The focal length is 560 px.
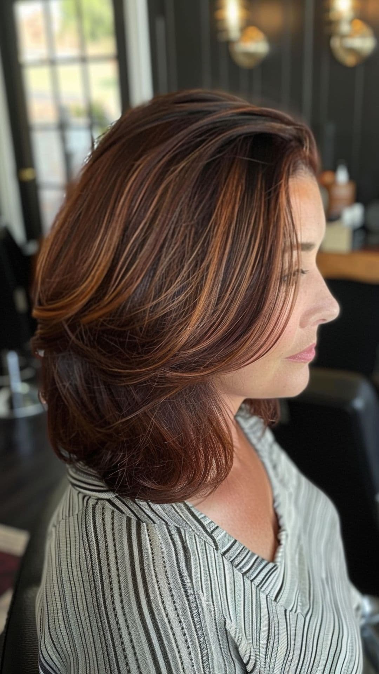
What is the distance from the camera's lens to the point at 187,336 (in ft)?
1.90

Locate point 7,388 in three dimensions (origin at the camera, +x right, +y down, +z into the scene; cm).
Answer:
(-100, 28, 308)

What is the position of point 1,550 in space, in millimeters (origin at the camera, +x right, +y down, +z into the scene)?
(-627, 713, 1863)

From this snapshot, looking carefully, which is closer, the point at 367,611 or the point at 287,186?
the point at 287,186

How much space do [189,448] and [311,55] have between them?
260cm

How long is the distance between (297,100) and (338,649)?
8.69 ft

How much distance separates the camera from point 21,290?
2.63 meters

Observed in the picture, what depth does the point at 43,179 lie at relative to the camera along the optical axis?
4.05 meters

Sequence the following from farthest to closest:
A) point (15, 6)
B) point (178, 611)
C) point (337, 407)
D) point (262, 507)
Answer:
point (15, 6), point (337, 407), point (262, 507), point (178, 611)

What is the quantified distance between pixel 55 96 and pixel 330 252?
244cm

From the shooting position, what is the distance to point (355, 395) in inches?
38.5

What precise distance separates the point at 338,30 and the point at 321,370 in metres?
2.08

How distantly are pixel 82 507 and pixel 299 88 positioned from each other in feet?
8.70

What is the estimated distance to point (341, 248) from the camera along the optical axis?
7.52ft

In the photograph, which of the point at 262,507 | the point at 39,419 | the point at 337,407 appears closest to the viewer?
the point at 262,507

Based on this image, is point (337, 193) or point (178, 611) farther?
point (337, 193)

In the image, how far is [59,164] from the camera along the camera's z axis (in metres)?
3.94

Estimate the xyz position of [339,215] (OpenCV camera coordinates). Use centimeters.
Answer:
(64, -52, 239)

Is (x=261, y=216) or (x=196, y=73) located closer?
(x=261, y=216)

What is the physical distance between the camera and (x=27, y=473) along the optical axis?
232cm

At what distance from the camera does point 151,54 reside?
3164 mm

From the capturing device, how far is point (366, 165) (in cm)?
274

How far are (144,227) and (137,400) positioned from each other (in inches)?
7.6
